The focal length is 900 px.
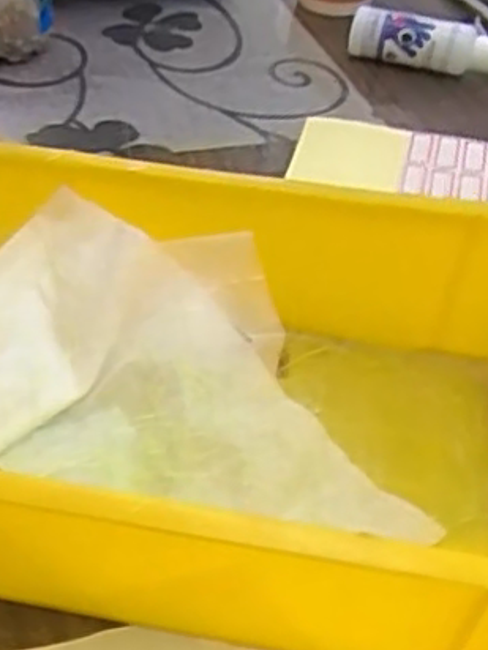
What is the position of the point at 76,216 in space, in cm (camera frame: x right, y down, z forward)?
(-6.8, -4.4, 36.7)

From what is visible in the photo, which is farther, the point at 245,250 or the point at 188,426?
the point at 245,250

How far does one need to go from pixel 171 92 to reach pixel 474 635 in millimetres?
411

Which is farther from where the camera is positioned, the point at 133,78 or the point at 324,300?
the point at 133,78

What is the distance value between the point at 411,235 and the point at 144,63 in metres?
0.29

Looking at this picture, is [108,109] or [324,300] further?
[108,109]

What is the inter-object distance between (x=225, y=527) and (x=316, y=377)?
147 millimetres

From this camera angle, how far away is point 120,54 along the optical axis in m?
0.61

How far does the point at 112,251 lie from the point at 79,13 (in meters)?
0.34

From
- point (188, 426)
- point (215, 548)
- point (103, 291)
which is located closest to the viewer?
point (215, 548)

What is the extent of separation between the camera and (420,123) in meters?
0.56

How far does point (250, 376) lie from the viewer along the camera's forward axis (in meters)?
0.35

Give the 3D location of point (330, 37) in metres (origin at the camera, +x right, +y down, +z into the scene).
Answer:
(0.059, -0.201, 0.666)

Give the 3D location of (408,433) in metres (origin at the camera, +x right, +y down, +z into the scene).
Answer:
(0.064, 0.043, 0.363)

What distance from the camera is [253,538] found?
0.24 meters

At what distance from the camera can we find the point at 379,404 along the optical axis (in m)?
0.37

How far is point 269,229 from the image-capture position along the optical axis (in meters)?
0.37

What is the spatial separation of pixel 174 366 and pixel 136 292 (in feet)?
0.12

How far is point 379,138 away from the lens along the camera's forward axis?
54.2 centimetres

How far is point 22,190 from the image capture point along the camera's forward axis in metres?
0.36

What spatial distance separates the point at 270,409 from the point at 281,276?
66mm

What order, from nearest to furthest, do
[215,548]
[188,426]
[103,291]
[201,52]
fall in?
[215,548], [188,426], [103,291], [201,52]

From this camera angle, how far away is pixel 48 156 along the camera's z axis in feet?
1.22
